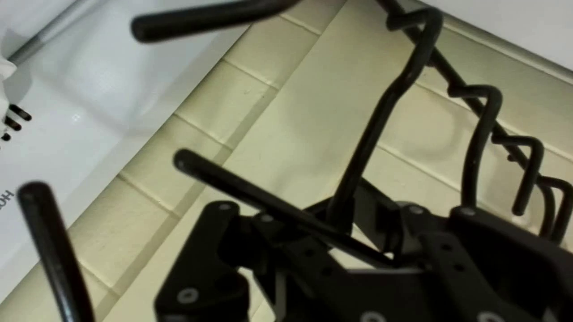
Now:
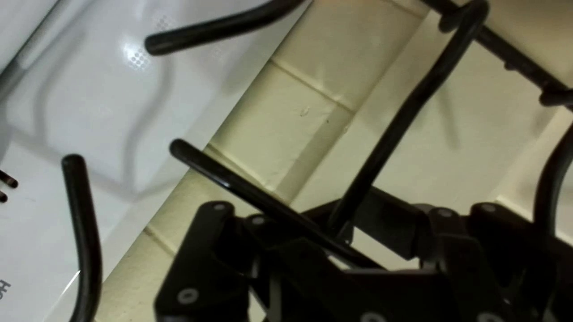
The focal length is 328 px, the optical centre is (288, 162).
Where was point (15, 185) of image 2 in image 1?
[29, 118]
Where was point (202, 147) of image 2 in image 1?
[172, 111]
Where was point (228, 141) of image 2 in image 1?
[190, 111]
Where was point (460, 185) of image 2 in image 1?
[346, 130]
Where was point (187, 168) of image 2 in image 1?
[160, 125]
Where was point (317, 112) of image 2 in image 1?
[256, 91]
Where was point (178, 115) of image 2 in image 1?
[159, 81]
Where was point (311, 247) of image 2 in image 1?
on the gripper
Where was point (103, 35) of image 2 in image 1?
[107, 26]
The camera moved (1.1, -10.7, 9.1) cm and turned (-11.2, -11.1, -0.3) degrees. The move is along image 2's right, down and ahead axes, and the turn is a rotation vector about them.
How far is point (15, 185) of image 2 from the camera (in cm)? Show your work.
Same point in image 1: (29, 118)
Lens distortion: small
Corrected for the turn = (29, 118) rotated by (11.2, 11.1, 0.3) degrees = (112, 58)
Disparity in y = 58 - 185 = -127 px
Pixels from centre = 58 - 162 = -104 px
Depth = (focal length * move down - pixels from centre * move ahead) / disparity = (328 * (-10.7) - (-104) * 9.1) / (-127) = (-3509.6 - (-946.4)) / (-127) = -2563.2 / (-127) = 20.2 cm
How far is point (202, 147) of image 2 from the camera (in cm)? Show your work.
Same point in image 1: (172, 111)
Lens distortion: small
Corrected for the turn = (172, 111) rotated by (11.2, 11.1, 0.3) degrees = (236, 46)
Disparity in y = 46 - 147 = -101 px
Pixels from centre = 46 - 162 = -116 px
Depth = (focal length * move down - pixels from centre * move ahead) / disparity = (328 * (-10.7) - (-116) * 9.1) / (-101) = (-3509.6 - (-1055.6)) / (-101) = -2454 / (-101) = 24.3 cm
